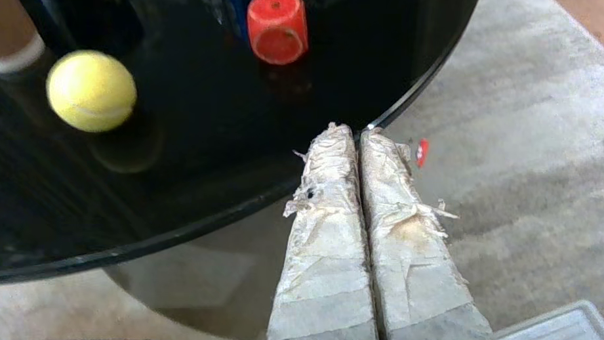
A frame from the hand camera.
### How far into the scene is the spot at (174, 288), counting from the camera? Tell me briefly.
The camera is 74.9 centimetres from the spot at (174, 288).

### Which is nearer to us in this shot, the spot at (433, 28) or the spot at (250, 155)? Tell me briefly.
Pretty sure it's the spot at (250, 155).

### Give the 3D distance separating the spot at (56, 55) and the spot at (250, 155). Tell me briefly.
About 26.5 centimetres apart.

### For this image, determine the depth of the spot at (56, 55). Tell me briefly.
45.4 centimetres, roughly.

